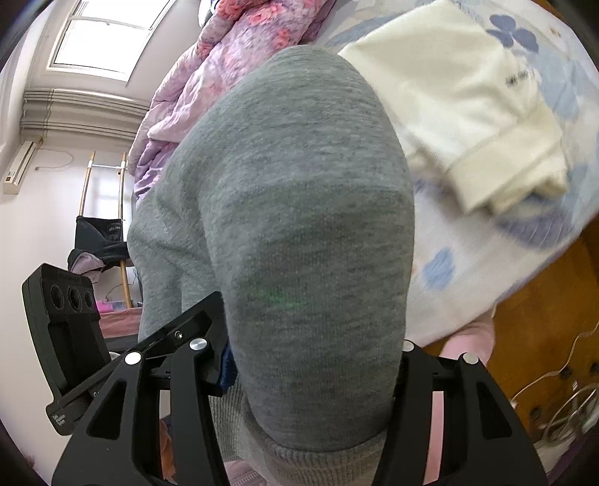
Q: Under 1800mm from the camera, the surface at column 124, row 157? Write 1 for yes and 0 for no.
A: 0
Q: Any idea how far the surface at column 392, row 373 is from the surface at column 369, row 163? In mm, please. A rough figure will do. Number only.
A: 66
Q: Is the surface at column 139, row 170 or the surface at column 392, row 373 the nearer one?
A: surface at column 392, row 373
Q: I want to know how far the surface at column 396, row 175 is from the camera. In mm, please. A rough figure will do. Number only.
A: 64
